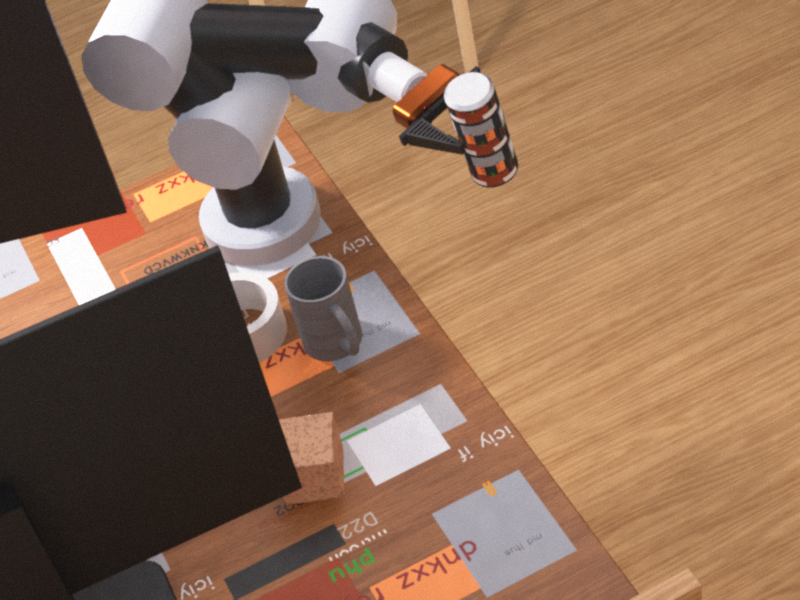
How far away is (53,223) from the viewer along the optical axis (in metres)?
1.904

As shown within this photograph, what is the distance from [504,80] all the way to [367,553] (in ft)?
6.176

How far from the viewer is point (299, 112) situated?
349.0 cm

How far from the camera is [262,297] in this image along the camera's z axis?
1.938 meters

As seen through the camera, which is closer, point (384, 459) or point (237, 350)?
point (237, 350)

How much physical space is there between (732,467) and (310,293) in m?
1.064

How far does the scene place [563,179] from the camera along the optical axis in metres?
3.232

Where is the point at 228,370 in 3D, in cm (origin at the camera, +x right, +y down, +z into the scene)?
(-14.6, 6.0, 149.7)

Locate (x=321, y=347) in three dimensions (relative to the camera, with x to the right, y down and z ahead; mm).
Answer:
(-84, 51, 1878)

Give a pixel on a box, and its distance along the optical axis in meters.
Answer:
(315,457), 1.731 meters

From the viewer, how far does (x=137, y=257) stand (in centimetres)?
205.6

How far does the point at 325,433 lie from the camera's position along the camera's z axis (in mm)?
1749

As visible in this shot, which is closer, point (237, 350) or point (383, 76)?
point (237, 350)

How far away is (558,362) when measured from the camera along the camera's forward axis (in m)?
2.933

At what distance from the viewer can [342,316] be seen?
1.823 metres

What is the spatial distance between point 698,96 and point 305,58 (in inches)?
61.07

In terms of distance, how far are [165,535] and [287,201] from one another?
536 millimetres

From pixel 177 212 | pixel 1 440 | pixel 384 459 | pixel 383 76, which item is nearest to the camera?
pixel 1 440
